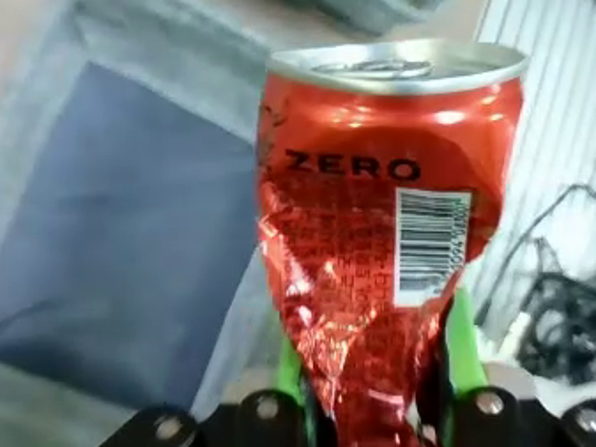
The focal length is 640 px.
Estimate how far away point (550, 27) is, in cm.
80.6
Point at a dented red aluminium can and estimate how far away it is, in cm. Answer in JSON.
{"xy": [384, 138], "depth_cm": 10.8}
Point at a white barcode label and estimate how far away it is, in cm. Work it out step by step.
Pixel: (432, 218)
Edge pixels: (397, 247), (464, 249)
Span in pixels = sqrt((464 - 397)**2 + (249 - 247)**2) = 67 px
Actual span ~ 1.2 cm
Distance = focal length * actual span / span in pixels = 640 * 1.2 / 67 = 11.5 cm
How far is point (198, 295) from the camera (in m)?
0.42
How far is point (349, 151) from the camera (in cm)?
10.9
